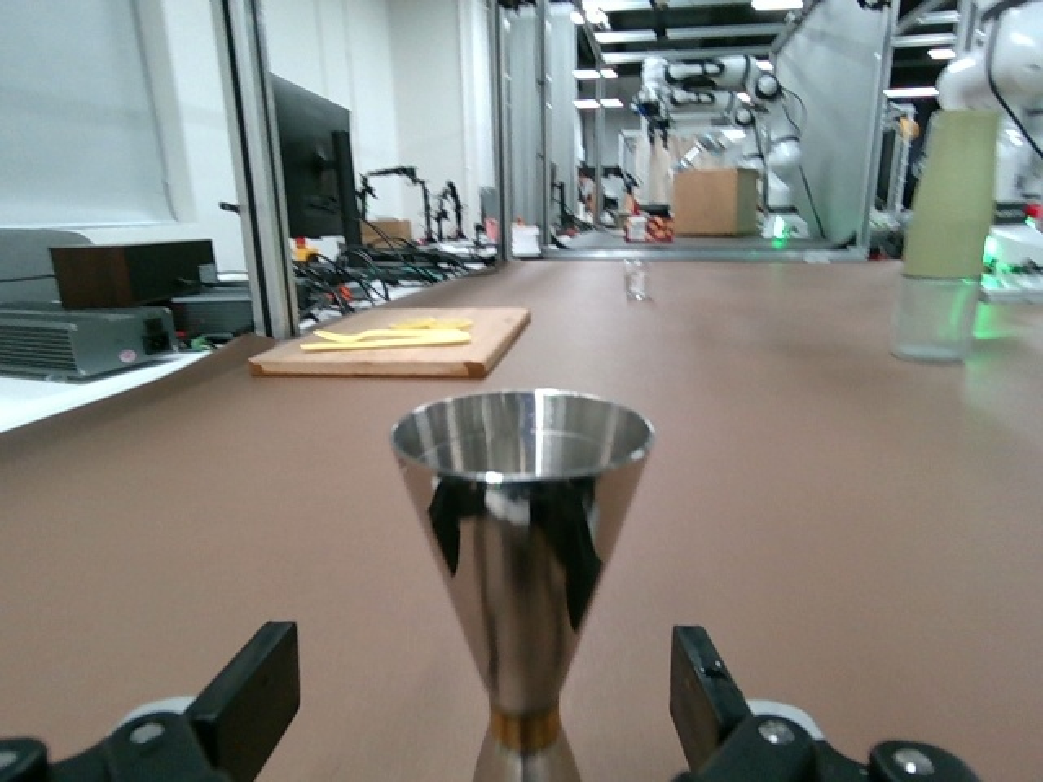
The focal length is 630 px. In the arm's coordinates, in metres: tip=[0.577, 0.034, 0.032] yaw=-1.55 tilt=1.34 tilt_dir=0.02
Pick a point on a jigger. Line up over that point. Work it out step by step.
Jigger: pixel (522, 538)
Spot straight below the gripper: (487, 636)
Error right in the picture: about 0.011 m
Error up in the picture: about -0.035 m, after correcting for the viewing angle (in raw pixels, the point is above the landing spot)
Picture right, in the arm's axes = (cos(yaw), sin(yaw)) = (cos(-1.55), sin(-1.55)) = (0.021, -1.000)
Picture up, in the arm's axes = (-sin(yaw), cos(yaw)) = (1.000, 0.021)
Move = error right * picture right + error up * picture up = 0.011 * (0.021, -1.000) + (-0.035) * (1.000, 0.021) = (-0.035, -0.012) m
New position = tip + move = (0.577, 0.034) + (-0.035, -0.012) = (0.542, 0.022) m
Distance to move = sqrt((-0.035)^2 + (-0.012)^2) = 0.037 m
Lined up before moving (within 0.02 m)? 0.037 >= 0.02, so no
